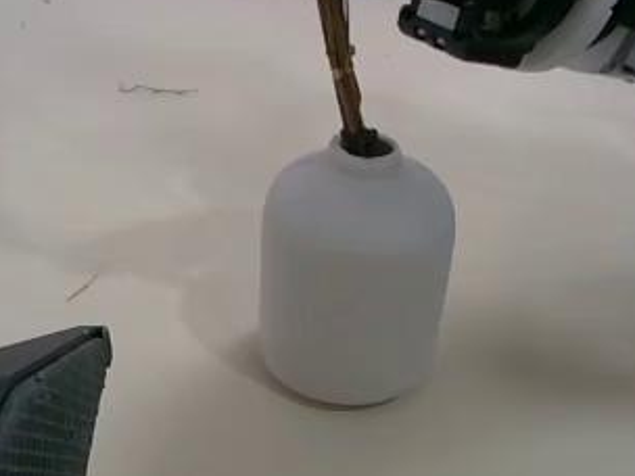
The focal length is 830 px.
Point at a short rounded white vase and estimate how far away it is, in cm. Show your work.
Position in the image: (358, 230)
Edges: (263, 268), (449, 274)
Size in pixels = sqrt((449 - 263)^2 + (274 - 268)^2) = 186 px
True size: about 6.6 cm
Depth = focal length * true size / size in pixels = 830 * 6.6 / 186 = 29.5 cm
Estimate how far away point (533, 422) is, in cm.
30.8
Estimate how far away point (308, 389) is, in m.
0.310
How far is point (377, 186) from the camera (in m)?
0.275
